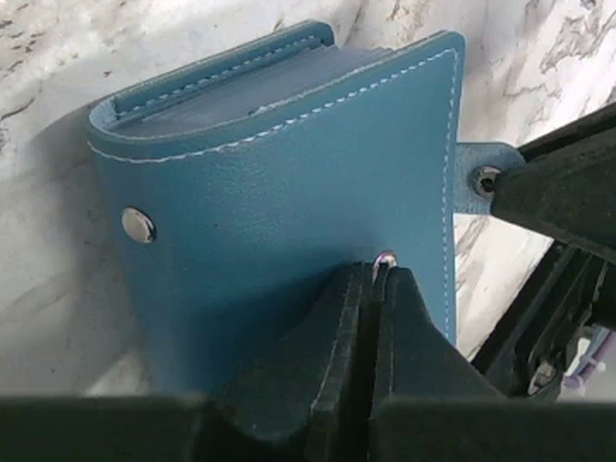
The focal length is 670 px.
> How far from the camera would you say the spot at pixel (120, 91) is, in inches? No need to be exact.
5 in
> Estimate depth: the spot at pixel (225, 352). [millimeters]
133 mm
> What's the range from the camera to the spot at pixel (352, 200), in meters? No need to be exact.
0.14 m
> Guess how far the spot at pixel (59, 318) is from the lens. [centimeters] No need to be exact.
13 cm
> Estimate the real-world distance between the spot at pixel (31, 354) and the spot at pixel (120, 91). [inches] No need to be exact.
2 in
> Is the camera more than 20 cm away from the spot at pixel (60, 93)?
Nope
